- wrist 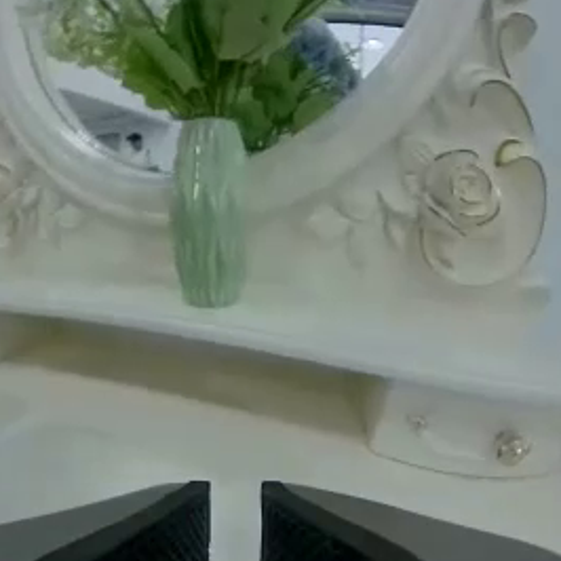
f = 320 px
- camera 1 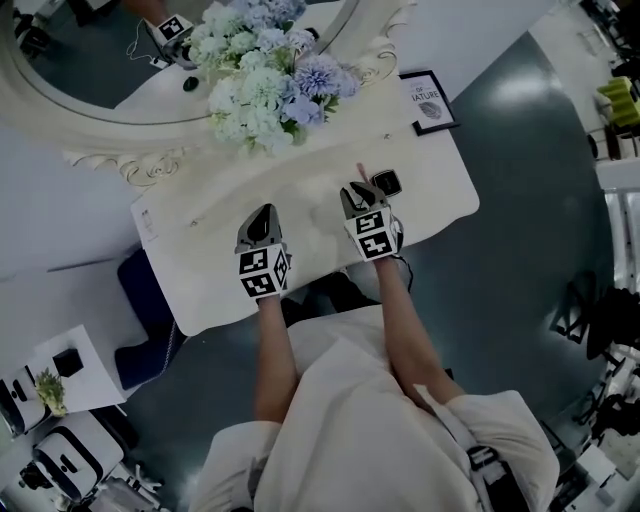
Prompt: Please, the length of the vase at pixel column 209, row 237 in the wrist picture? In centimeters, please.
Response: 12.3 cm

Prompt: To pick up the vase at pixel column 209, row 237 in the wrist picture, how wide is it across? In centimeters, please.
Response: 4.7 cm

